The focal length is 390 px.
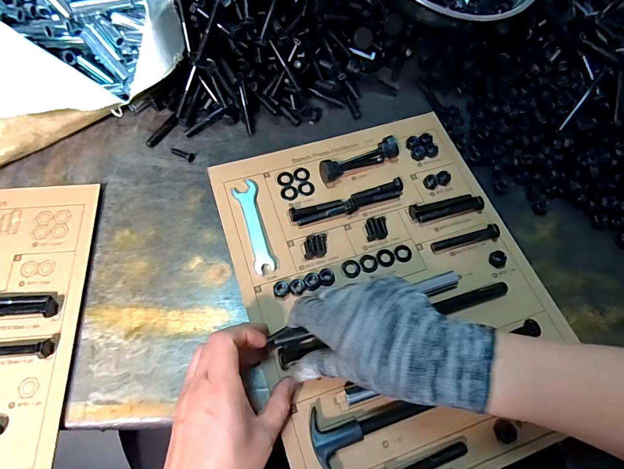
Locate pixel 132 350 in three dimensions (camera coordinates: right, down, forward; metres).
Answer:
(-0.170, 0.111, 0.366)

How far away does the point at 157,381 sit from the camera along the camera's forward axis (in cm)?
35.7

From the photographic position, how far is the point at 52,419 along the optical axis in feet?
1.094

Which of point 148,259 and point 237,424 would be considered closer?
point 237,424

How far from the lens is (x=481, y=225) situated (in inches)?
16.93

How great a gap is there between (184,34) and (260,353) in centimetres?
36.3

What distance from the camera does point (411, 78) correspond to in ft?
1.736

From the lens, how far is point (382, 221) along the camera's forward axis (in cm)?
43.0

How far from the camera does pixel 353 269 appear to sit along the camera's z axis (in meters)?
0.406

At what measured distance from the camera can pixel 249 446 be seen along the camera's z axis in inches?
10.84

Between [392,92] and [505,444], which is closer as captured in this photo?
[505,444]

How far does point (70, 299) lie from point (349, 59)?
42.2 cm

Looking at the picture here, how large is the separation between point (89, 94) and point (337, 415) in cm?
42.4

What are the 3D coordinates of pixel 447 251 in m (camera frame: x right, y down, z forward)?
(0.147, 0.019, 0.417)

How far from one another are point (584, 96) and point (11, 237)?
2.151 feet

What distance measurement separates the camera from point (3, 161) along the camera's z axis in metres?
0.431

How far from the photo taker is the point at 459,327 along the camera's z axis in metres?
0.276

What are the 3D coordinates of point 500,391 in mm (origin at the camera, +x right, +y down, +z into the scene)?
(122, 101, 248)

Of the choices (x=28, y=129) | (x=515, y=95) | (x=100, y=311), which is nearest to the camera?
(x=100, y=311)

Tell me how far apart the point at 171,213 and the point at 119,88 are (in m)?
0.177

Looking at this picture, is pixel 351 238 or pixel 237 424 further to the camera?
pixel 351 238

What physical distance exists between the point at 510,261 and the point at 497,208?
6.6 centimetres

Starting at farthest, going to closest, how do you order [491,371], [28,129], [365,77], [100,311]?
[365,77] → [28,129] → [100,311] → [491,371]
